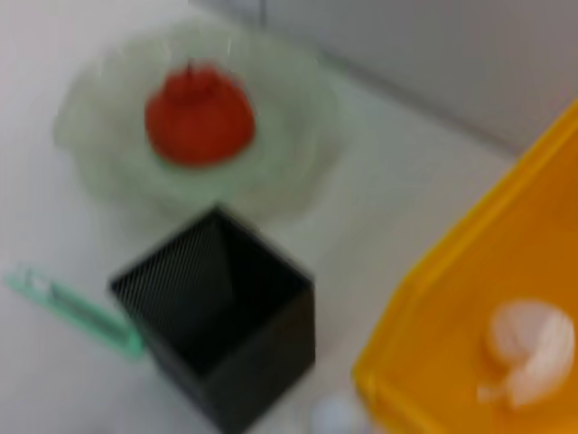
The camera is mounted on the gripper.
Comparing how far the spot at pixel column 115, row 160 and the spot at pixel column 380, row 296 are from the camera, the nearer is the spot at pixel column 380, row 296.
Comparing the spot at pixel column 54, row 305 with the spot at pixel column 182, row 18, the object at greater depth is the spot at pixel column 182, row 18.
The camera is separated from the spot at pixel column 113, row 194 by 0.406 m.
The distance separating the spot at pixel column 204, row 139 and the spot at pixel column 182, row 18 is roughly 0.266 m.
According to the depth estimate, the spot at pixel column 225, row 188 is 0.443 m from the camera.
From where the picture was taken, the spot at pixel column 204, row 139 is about 0.425 m away.
